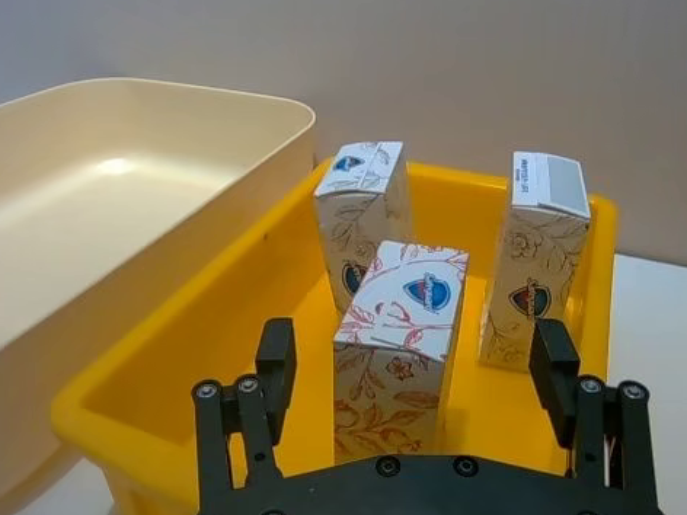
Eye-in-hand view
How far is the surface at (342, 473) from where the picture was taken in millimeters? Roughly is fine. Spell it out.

One hundred twenty-two millimetres.

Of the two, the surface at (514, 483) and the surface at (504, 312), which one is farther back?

The surface at (504, 312).

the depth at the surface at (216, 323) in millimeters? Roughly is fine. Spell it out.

Two hundred seventy-five millimetres.

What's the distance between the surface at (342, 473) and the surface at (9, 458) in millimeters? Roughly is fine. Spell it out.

One hundred eighty-four millimetres.

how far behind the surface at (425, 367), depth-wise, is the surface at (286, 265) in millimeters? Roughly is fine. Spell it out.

One hundred fifty-four millimetres.

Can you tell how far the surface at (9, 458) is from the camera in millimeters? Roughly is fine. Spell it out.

Two hundred forty-three millimetres.

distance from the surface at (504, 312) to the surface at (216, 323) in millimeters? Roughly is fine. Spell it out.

One hundred thirty-nine millimetres.

